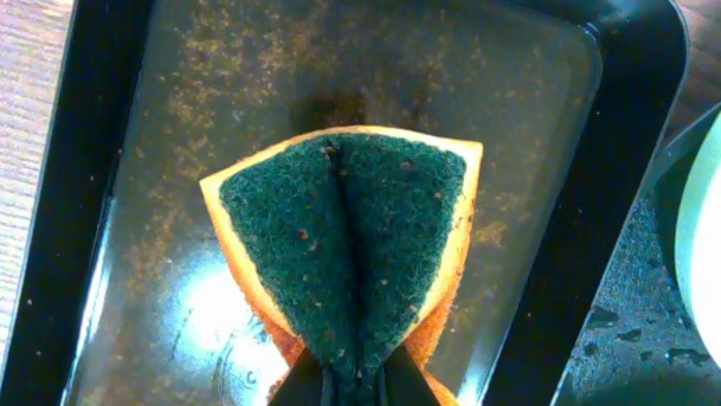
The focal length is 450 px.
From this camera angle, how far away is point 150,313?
0.184m

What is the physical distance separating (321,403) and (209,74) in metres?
0.139

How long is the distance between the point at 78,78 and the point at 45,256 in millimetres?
59

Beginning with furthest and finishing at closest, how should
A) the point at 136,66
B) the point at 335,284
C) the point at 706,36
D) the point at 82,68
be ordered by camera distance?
1. the point at 706,36
2. the point at 136,66
3. the point at 82,68
4. the point at 335,284

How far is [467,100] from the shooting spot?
0.179 meters

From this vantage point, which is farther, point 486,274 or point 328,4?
point 486,274

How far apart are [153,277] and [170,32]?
0.314ft

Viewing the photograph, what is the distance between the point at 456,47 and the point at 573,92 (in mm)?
51

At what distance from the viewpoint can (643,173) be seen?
0.495ft

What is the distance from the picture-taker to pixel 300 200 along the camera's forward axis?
8.6 cm

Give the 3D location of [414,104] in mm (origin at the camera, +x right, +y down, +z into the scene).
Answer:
(21, -39, 178)

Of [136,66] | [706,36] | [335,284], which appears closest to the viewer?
[335,284]

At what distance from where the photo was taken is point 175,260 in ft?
0.593

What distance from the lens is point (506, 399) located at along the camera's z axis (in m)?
0.188

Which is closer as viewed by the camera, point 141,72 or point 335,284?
point 335,284

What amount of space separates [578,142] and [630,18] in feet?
0.161

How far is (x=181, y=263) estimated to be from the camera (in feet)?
0.594

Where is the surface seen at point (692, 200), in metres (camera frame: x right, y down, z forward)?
(0.130, -0.001, 0.176)

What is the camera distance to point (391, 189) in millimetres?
87

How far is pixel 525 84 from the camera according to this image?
18.0cm

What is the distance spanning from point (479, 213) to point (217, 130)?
111 mm

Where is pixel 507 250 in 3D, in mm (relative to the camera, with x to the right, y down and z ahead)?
(62, 20, 192)

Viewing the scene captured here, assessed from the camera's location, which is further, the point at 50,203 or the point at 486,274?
the point at 486,274
